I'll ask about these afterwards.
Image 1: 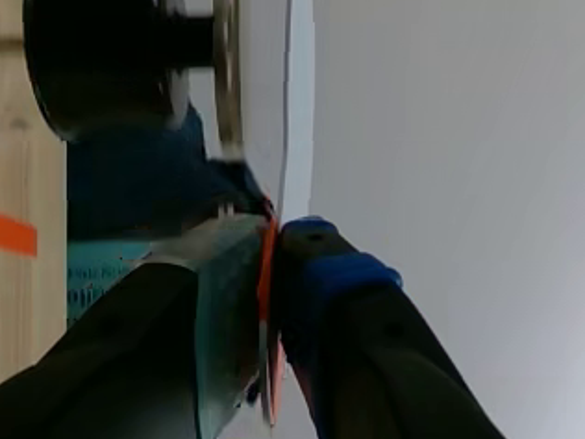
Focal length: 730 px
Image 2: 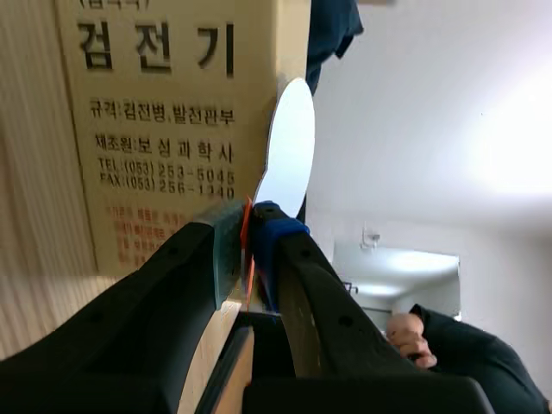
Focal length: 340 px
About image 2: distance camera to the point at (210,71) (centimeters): 13.9
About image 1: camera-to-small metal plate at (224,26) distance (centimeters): 14.0
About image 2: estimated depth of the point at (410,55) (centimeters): 118.2
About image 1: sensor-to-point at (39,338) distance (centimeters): 47.4
